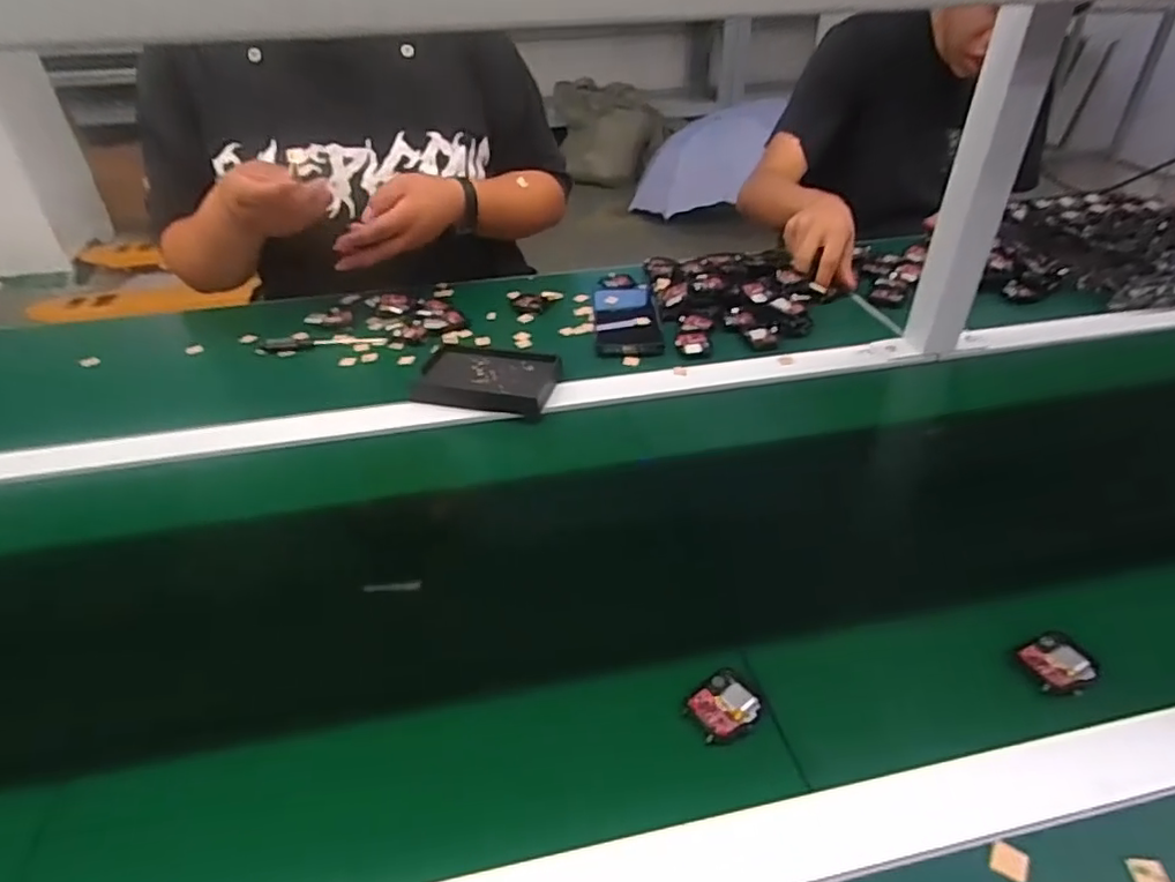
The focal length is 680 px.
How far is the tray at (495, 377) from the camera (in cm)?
70.8
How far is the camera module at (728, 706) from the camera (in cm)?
41.2
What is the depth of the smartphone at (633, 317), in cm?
83.1
